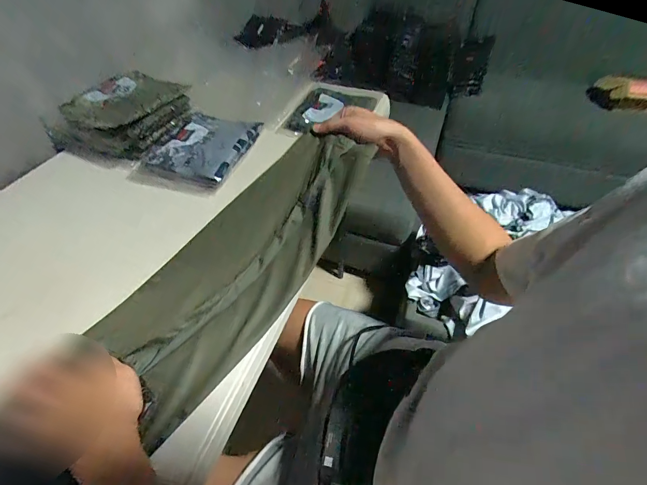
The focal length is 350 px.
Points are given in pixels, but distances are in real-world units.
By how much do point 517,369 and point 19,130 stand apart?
2.987ft

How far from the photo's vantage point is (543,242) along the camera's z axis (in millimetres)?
350

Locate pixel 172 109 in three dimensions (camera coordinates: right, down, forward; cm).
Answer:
(-32.0, -28.2, 73.3)

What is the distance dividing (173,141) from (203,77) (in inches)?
17.23

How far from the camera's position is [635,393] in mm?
196

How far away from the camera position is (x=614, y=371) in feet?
0.693

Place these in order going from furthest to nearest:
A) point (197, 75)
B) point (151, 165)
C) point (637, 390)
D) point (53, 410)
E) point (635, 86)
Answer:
point (635, 86), point (197, 75), point (151, 165), point (53, 410), point (637, 390)

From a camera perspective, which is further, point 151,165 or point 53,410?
point 151,165

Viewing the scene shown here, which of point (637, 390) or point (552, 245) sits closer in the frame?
point (637, 390)

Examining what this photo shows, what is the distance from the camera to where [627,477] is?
18.5 cm

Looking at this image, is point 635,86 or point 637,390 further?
point 635,86

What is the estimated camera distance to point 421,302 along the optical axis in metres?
0.971

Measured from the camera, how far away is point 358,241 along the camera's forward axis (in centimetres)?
124.5

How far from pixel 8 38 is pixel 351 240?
977 mm

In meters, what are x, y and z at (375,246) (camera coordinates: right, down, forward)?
(0.190, 0.016, 1.271)

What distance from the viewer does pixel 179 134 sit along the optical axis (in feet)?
2.376

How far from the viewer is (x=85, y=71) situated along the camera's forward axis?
2.316ft

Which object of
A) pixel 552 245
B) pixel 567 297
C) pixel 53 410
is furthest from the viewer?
pixel 53 410

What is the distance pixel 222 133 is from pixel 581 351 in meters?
0.667

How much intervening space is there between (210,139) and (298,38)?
2.317 feet

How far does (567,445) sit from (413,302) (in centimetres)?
75.5

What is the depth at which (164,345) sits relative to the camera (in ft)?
1.407

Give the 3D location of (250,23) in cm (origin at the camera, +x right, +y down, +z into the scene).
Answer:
(-27.4, -82.5, 129.9)
